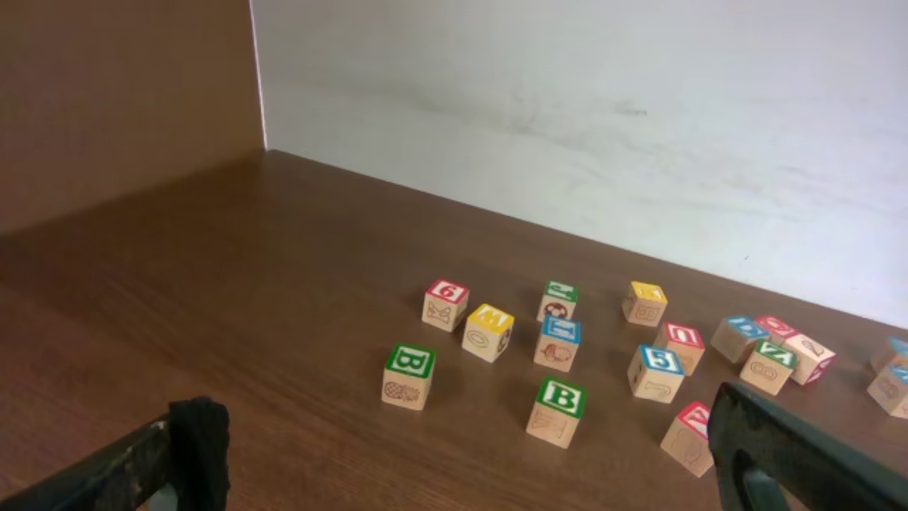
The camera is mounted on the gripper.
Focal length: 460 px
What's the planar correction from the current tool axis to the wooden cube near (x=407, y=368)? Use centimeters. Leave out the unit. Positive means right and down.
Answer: [-3.2, 13.2]
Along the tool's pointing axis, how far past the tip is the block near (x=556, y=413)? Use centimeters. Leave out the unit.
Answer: 15.3
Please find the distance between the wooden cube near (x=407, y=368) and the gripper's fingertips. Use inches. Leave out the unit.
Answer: 8.7
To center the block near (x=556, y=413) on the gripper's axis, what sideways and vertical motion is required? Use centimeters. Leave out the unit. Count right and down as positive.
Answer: [6.6, 15.1]
